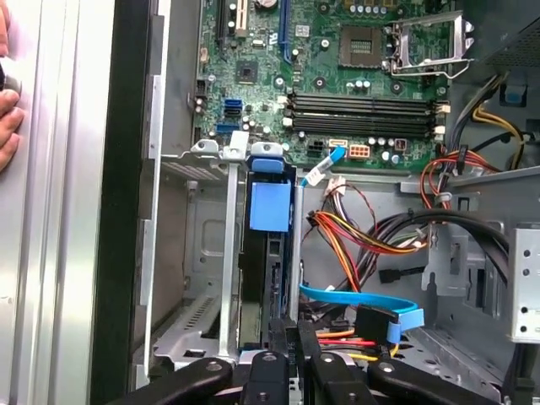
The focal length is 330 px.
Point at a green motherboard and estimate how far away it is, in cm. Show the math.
Location: (297, 63)
Opposite edges: (198, 81), (446, 86)
Size in pixels = √((446 − 198)² + (86 − 81)²) = 248 px
Physical size ≈ 24.3 cm
Distance from the camera = focal length × physical size / size in pixels = 330 × 24.3 / 248 = 32.3 cm
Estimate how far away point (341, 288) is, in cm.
26.5
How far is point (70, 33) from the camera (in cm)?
35.2
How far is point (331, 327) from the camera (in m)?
0.271
